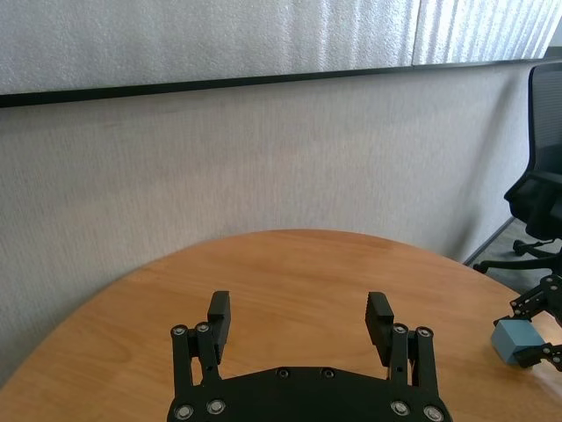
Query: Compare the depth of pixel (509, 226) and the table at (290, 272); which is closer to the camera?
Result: table at (290, 272)
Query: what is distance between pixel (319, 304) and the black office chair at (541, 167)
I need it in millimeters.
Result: 1447
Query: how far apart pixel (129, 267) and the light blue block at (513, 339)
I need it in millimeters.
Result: 472
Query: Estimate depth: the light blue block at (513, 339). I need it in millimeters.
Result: 331
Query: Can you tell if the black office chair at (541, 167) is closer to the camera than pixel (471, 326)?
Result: No
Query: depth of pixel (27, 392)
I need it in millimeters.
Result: 320
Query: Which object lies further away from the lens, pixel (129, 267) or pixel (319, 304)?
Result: pixel (129, 267)
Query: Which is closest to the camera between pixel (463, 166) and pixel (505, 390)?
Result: pixel (505, 390)
